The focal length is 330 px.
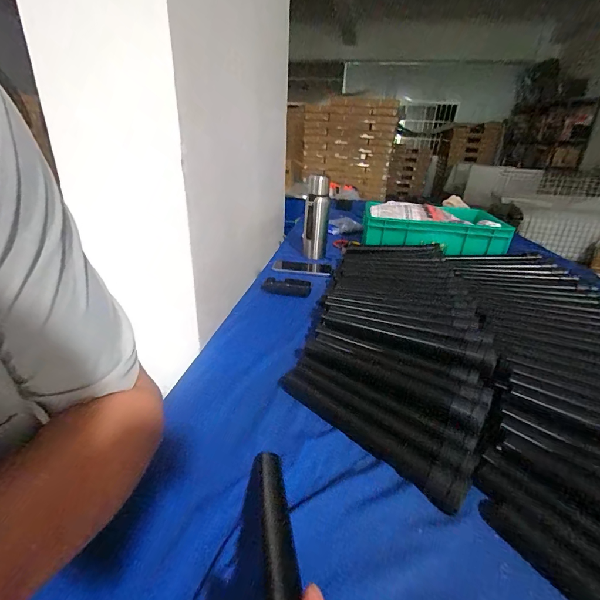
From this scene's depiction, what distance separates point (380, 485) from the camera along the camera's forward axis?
33.7 centimetres

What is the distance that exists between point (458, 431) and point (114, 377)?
0.346 m

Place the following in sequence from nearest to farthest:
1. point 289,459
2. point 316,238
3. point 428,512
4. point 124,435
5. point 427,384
point 124,435 → point 428,512 → point 289,459 → point 427,384 → point 316,238

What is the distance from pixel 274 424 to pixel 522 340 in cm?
39.6

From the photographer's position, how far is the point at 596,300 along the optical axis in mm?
600

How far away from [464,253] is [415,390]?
63.0 cm

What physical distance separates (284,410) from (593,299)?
60.5cm

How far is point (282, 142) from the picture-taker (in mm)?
1687

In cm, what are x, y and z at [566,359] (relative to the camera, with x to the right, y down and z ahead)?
(36.5, 8.1, 45.0)

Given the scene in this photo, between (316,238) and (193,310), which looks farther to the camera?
(193,310)

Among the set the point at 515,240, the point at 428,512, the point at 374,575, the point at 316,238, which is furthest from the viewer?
the point at 515,240

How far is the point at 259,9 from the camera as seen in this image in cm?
124.6

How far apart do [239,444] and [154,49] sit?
0.928 meters

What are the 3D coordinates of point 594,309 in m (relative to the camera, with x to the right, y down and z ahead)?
(0.521, 0.017, 0.582)

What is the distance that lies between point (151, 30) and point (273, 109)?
0.781 metres

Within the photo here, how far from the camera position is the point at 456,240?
0.898 metres

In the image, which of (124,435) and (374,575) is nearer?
(124,435)

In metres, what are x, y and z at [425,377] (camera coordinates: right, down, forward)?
(0.162, 0.100, 0.426)

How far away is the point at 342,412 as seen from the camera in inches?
16.65

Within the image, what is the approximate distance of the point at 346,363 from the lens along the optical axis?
0.476 meters

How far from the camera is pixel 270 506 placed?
270 millimetres

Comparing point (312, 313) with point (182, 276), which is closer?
point (312, 313)

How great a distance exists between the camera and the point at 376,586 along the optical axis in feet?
0.847
